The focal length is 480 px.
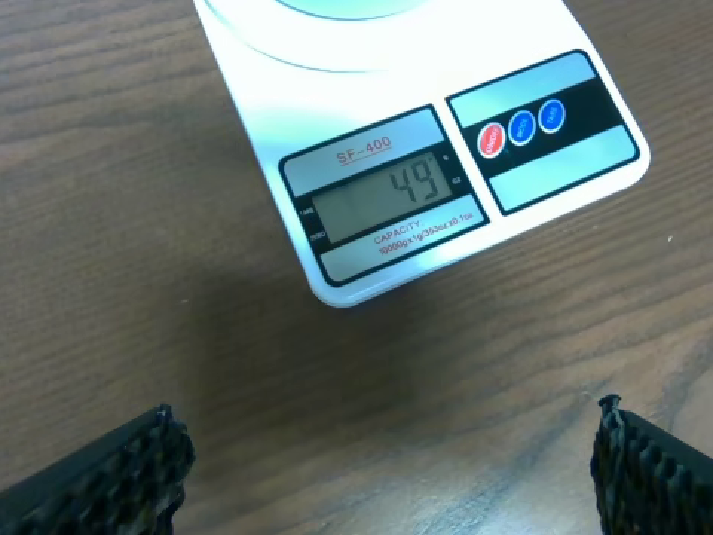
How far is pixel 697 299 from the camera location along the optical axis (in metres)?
0.189

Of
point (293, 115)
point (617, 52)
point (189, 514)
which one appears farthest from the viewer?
point (617, 52)

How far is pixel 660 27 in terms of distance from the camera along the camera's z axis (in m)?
0.232

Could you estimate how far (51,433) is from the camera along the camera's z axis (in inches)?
7.23

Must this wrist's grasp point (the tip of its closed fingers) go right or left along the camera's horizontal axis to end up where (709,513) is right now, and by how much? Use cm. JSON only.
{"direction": "right", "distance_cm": 4.1}

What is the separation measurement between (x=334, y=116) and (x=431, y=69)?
0.151 feet

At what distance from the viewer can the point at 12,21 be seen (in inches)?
9.60

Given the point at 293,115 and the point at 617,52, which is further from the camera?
the point at 617,52

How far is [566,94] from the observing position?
0.652 ft

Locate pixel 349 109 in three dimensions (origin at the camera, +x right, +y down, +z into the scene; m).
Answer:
(-0.002, -0.064, 0.196)

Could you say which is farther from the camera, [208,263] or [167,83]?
[167,83]

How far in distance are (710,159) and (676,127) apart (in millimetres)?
21

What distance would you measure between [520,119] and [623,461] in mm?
151

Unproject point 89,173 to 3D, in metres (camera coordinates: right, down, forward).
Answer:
(-0.115, -0.041, 0.217)

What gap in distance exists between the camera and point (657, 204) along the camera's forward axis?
20.3 centimetres

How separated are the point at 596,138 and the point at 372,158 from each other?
95mm

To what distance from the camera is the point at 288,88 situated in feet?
0.652

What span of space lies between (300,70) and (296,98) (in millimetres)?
13

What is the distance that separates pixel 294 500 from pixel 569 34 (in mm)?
221

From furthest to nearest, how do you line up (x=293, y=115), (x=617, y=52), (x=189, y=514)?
(x=617, y=52) > (x=293, y=115) > (x=189, y=514)

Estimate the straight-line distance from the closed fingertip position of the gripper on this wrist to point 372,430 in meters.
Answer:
0.089

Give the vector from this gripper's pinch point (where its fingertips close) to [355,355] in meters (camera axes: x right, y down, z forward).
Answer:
(-0.006, 0.000, 0.093)

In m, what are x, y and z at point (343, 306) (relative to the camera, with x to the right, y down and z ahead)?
(-0.004, 0.015, 0.183)

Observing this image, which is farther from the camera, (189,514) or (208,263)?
(208,263)

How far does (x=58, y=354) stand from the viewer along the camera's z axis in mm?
193

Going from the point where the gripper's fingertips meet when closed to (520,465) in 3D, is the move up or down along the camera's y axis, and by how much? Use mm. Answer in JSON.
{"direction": "down", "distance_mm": 40}

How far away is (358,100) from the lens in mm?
197
